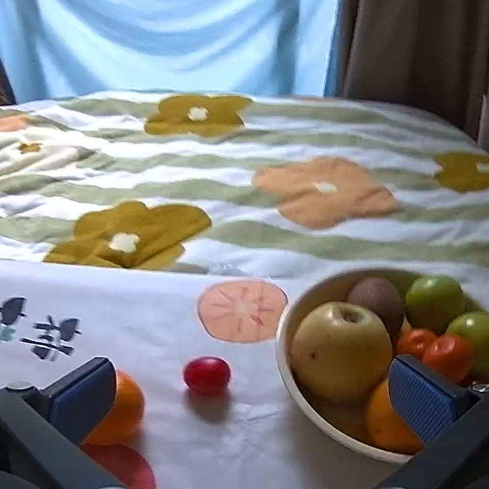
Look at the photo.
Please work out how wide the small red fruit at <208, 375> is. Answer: ~1.4 in
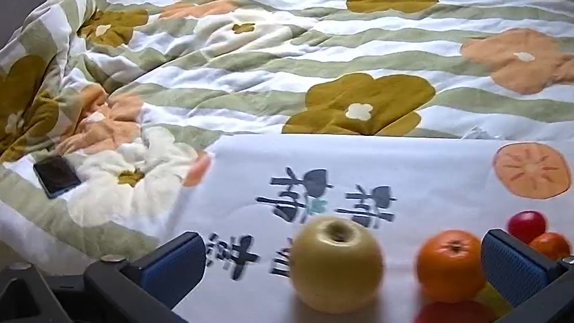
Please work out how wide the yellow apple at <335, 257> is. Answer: ~2.7 in
